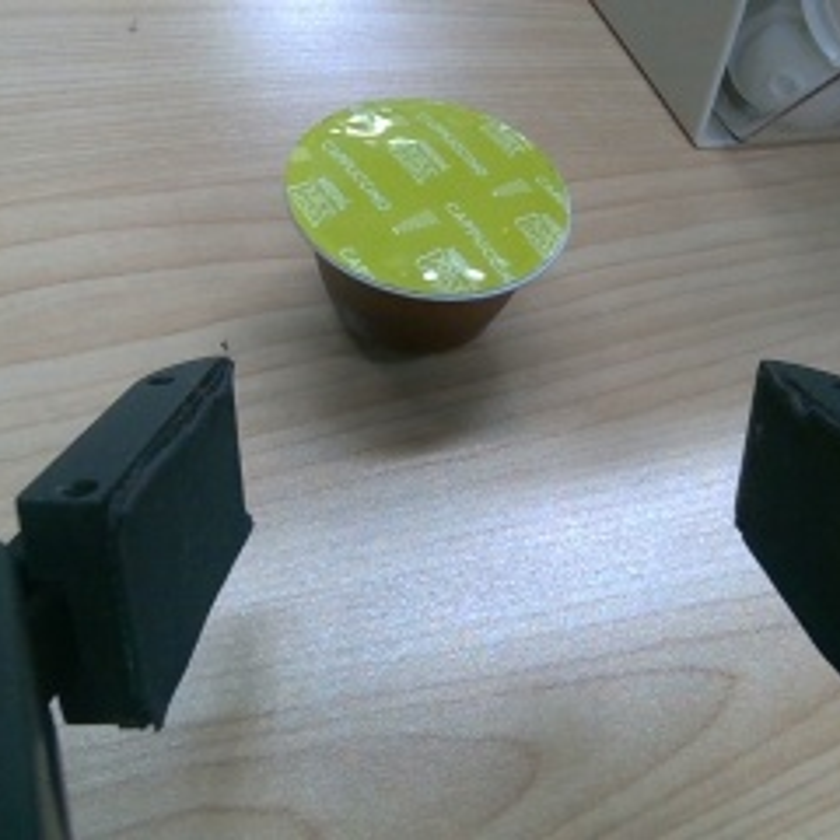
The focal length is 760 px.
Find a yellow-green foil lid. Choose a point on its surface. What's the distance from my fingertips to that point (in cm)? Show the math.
Where the fingertips would meet: pixel (478, 387), depth ≈ 10.8 cm
Yellow-green foil lid: pixel (425, 190), depth ≈ 14.0 cm
Forward = object depth − fingertip depth = 14.0 − 10.8 = 3.2 cm
Right of the fingertips ≈ -0.8 cm
Down from the fingertips ≈ -3.8 cm
Distance = √(forward² + right² + down²) = √(3.2² + (-0.8)² + (-3.8)²) = 5.0 cm
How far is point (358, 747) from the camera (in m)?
0.122
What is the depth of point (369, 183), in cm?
13.9
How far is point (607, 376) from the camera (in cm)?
17.0
